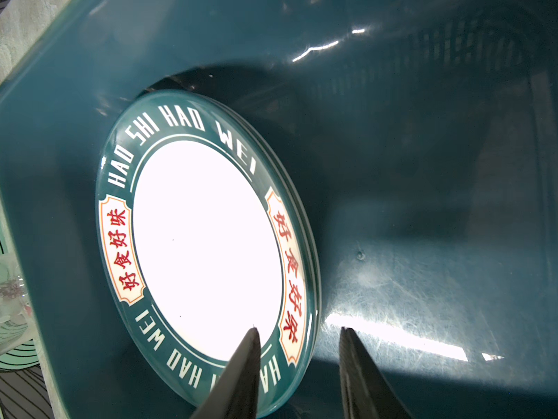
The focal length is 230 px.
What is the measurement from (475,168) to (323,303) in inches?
4.06

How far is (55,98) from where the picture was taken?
0.162 metres

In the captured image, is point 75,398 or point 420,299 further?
point 75,398

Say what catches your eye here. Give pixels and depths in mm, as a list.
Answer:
- white lettered plate [204,250]: 166 mm
- plastic bin [462,182]: 97 mm

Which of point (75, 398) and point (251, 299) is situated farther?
point (75, 398)

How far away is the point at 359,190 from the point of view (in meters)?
0.121

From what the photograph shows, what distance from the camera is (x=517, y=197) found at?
0.288ft

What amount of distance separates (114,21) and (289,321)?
0.158 metres

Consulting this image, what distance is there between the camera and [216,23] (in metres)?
0.115

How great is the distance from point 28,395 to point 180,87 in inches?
27.79

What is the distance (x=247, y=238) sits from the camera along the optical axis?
0.471 ft

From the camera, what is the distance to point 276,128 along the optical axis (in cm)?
13.8

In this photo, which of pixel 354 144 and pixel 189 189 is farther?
pixel 189 189

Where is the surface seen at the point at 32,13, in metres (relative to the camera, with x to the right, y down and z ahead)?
(-0.257, -0.193, 0.269)

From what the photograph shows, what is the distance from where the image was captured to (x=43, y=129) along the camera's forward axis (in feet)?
0.592

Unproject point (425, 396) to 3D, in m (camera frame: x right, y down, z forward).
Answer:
(0.079, 0.094, 0.120)

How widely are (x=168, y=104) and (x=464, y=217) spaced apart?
161 millimetres

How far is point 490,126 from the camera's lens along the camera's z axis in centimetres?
8.8
